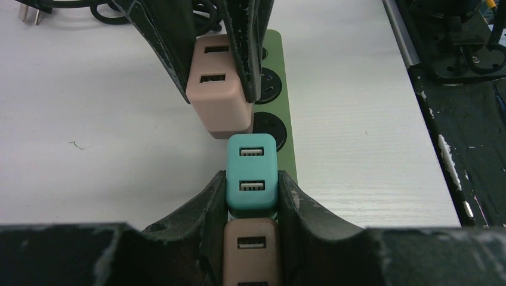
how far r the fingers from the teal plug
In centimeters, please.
2.3 centimetres.
